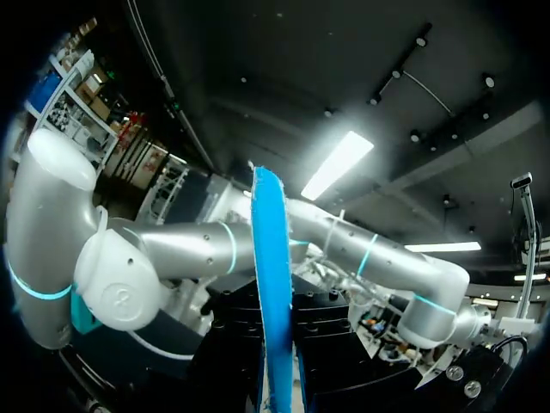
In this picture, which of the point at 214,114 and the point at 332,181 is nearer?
the point at 332,181

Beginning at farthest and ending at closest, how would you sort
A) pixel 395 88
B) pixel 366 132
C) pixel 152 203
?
pixel 152 203, pixel 366 132, pixel 395 88

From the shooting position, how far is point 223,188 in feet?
21.820

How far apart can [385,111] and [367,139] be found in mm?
880

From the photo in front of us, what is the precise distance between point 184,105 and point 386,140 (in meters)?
3.854

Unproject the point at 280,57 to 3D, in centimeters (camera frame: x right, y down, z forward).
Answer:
(-3.4, -212.1, 178.9)

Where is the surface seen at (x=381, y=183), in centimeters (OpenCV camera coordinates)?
(190.6, -57.5, 313.7)

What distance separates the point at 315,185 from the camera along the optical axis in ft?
10.340

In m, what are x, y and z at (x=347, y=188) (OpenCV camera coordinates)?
(1.553, -0.587, 4.156)

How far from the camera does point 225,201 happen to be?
21.919 feet

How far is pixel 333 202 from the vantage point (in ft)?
17.113

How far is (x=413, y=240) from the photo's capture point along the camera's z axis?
448.4 centimetres

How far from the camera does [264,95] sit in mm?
2648

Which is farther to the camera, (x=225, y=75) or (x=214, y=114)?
(x=214, y=114)

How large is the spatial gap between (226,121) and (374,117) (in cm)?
333.2

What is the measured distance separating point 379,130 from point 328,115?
81.9 centimetres

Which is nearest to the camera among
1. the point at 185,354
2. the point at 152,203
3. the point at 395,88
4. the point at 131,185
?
the point at 185,354

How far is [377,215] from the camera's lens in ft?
14.735

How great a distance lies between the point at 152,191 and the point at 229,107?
2.616 metres

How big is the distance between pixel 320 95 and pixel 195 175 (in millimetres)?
2027

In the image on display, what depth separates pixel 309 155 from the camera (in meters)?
3.709

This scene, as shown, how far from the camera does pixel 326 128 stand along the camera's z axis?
2776mm

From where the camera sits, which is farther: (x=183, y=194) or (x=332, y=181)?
(x=332, y=181)
